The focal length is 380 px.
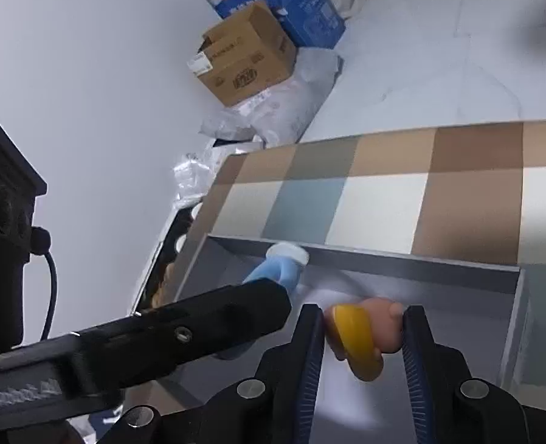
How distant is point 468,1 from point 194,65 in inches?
36.29

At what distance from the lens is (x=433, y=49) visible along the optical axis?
94.5 centimetres

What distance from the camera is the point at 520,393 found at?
128mm

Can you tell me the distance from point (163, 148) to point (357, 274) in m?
1.049

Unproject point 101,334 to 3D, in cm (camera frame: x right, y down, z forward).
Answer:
(-4.4, 2.7, 8.4)

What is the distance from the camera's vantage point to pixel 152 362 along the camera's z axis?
0.093 m

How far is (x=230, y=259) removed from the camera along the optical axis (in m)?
0.241

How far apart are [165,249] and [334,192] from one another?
92.7cm

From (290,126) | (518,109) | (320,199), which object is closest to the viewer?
(320,199)

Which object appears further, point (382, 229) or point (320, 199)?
point (320, 199)

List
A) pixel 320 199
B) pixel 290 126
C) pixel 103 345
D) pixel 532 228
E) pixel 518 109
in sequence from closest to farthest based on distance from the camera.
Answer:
pixel 103 345 < pixel 532 228 < pixel 320 199 < pixel 518 109 < pixel 290 126

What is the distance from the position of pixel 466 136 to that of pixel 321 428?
20.4cm

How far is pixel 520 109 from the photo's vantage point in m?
0.666

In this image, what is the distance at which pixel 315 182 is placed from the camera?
0.954 feet

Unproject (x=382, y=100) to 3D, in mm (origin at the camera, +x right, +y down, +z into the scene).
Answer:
(289, -337, 959)

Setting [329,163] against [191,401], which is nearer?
[191,401]

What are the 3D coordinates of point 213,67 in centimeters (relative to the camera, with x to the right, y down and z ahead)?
(-20.1, -46.2, 106.9)

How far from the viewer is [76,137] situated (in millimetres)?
922

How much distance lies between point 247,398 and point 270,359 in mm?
19

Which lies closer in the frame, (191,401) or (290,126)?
(191,401)

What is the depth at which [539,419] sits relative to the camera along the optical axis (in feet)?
0.196

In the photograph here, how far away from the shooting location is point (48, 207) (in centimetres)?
87.8
